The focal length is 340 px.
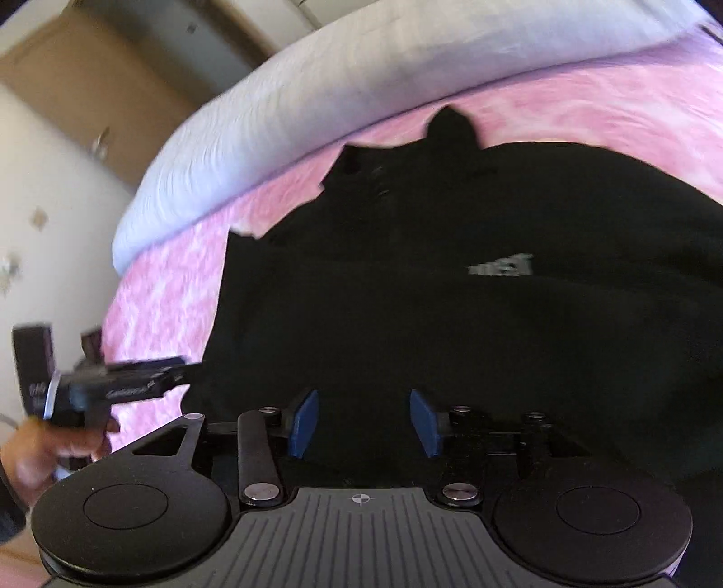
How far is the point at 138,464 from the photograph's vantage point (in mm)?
57

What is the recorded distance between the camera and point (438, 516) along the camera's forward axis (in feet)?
0.17

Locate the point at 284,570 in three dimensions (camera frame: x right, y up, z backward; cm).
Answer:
(-1.2, -3.8, -3.8)

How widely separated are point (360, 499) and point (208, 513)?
28 mm

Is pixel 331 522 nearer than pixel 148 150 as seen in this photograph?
Yes

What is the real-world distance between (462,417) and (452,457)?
25 mm

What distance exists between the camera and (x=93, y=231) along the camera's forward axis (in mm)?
1237

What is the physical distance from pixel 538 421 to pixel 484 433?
2.0 cm

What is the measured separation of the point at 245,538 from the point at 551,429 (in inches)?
3.21

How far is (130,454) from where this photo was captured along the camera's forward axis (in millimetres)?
61

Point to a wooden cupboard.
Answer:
(91, 68)

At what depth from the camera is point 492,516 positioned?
5.1 cm

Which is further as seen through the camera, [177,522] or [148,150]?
[148,150]

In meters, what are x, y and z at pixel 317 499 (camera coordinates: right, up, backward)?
(-0.009, -0.034, -0.056)

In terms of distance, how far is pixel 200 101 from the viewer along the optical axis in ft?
5.19

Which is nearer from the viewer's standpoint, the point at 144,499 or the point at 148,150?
the point at 144,499

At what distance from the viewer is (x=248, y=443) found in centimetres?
7.7

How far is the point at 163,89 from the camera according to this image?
1373mm
